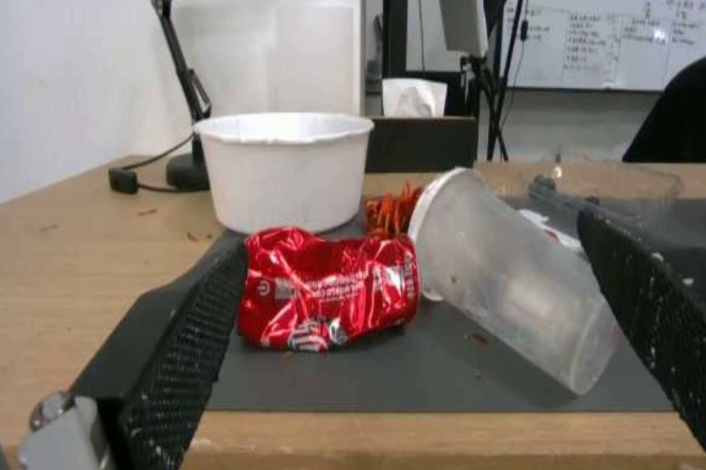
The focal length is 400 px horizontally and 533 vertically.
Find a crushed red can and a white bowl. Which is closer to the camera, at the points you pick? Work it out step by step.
Crushed red can: at (318, 294), depth ≈ 28.6 cm
White bowl: at (283, 169), depth ≈ 42.2 cm
Compare the depths: 28.6 < 42.2
Closer: crushed red can
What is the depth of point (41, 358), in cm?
27.9
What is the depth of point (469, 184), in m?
0.31
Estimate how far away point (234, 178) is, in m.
0.43
